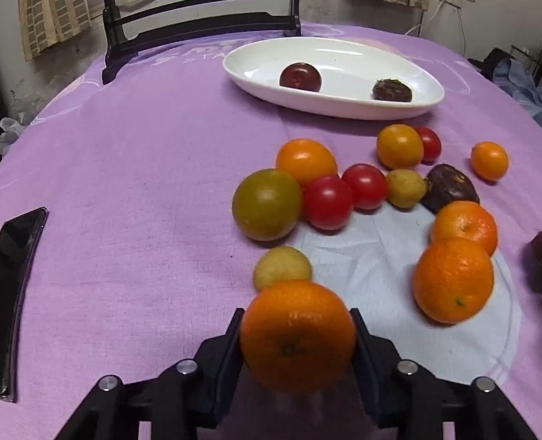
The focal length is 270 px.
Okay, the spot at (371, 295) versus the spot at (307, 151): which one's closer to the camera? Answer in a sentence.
The spot at (371, 295) is closer to the camera.
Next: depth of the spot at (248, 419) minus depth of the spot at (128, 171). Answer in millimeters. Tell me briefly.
Just about -103 millimetres.
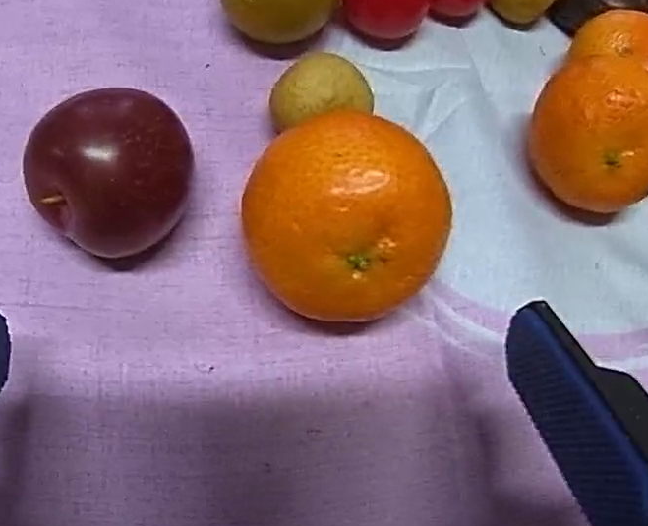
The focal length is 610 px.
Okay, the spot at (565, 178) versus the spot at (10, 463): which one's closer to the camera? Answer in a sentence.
The spot at (10, 463) is closer to the camera.
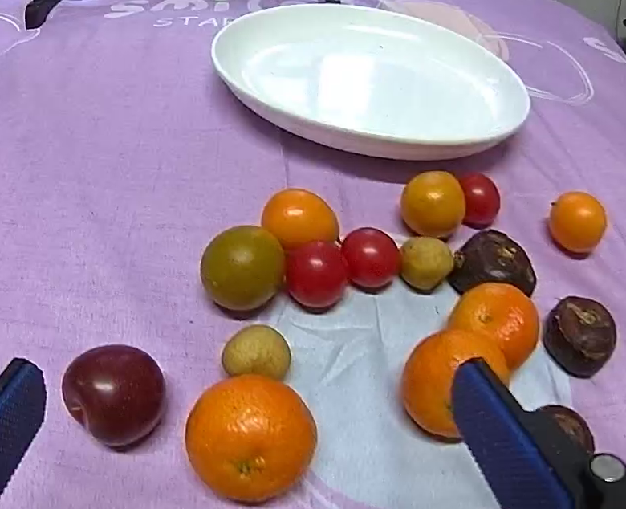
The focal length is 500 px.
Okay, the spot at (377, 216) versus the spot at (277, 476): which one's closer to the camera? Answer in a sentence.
The spot at (277, 476) is closer to the camera.
